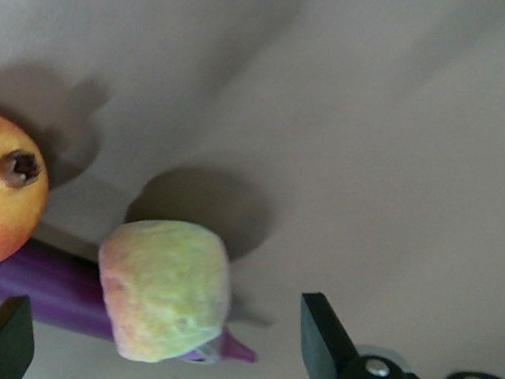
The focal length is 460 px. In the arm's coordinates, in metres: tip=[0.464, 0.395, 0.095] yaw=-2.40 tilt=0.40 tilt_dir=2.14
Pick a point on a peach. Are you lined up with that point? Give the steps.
Peach: pixel (165, 291)
Where the gripper would land: (187, 162)
Offset right in the picture ≈ -0.007 m
Offset up in the picture ≈ -0.043 m
Picture right, in the arm's axes = (cos(yaw), sin(yaw)) = (cos(-2.40), sin(-2.40)) = (-0.737, -0.675)
Picture up, in the arm's axes = (-sin(yaw), cos(yaw)) = (0.675, -0.737)
Move = offset right * picture right + offset up * picture up = -0.007 * (-0.737, -0.675) + (-0.043) * (0.675, -0.737) = (-0.024, 0.036) m
Target = tip + move = (0.464, 0.395) + (-0.024, 0.036) = (0.440, 0.431) m
Length of the move = sqrt((-0.024)^2 + 0.036^2) = 0.043 m
Lined up (within 0.02 m)? 0.043 >= 0.02, so no
